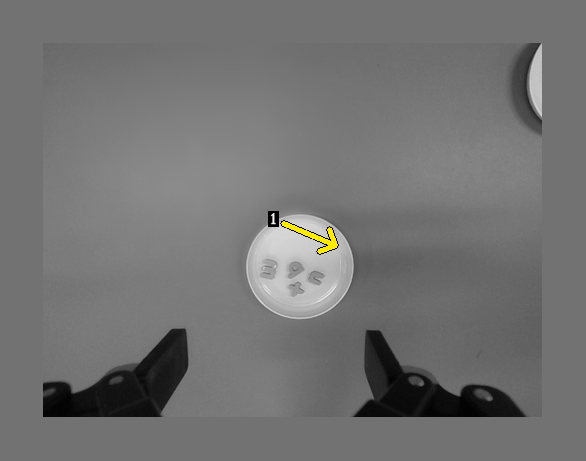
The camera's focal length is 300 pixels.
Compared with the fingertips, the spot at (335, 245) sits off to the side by 0.087 metres right.
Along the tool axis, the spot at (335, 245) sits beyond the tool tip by 0.417 metres.
